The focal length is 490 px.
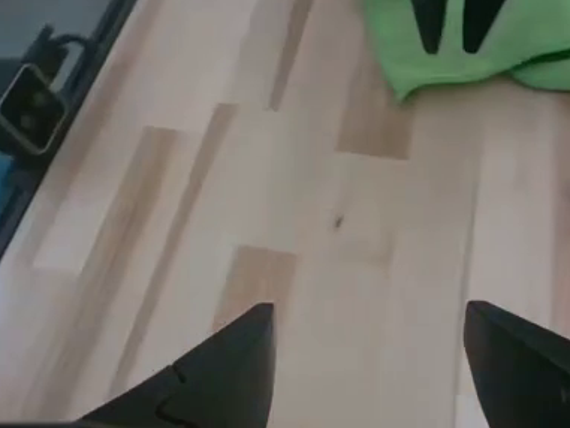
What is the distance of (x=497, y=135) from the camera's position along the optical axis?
0.293 metres

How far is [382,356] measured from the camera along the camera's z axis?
0.786ft

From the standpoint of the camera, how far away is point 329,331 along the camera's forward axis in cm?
25.0

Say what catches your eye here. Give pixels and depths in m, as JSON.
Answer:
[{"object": "towel", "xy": [546, 24], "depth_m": 0.302}]

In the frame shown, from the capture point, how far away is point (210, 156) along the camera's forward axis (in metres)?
0.314

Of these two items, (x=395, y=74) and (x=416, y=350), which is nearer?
(x=416, y=350)

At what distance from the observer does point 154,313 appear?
0.884 ft

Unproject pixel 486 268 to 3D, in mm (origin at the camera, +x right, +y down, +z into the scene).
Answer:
(110, 30, 254)

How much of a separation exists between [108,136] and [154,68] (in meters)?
0.063

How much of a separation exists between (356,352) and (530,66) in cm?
21.4

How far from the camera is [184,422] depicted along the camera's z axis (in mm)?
57

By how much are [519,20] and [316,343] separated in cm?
24.8

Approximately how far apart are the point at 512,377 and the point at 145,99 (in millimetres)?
315

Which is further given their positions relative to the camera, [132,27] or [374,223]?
[132,27]

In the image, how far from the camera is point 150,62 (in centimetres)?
36.1

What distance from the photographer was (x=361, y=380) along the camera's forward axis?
0.772 feet

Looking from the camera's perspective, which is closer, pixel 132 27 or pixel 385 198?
pixel 385 198

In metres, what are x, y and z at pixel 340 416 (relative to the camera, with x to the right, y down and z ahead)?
(0.027, 0.098, 0.228)
